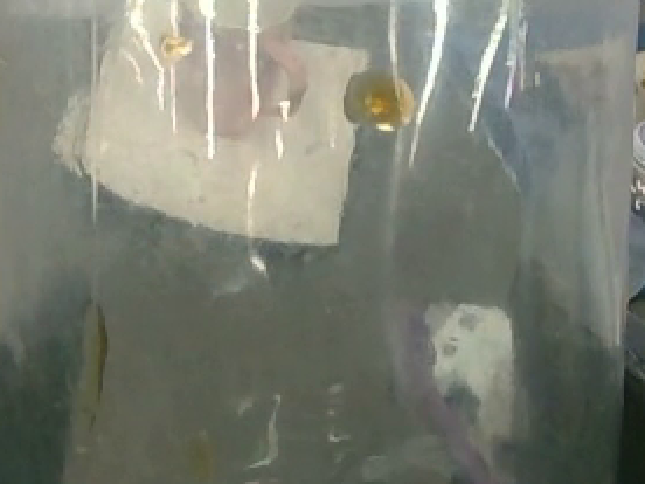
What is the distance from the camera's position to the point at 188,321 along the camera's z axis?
82mm

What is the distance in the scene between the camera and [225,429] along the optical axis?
8.0cm

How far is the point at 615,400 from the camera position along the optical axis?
0.335 feet

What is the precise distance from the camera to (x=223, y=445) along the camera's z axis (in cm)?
8.0

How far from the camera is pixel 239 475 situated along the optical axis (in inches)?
3.12

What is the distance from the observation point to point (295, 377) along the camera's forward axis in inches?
3.22

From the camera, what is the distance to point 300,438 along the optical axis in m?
0.081

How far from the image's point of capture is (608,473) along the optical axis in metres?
0.105
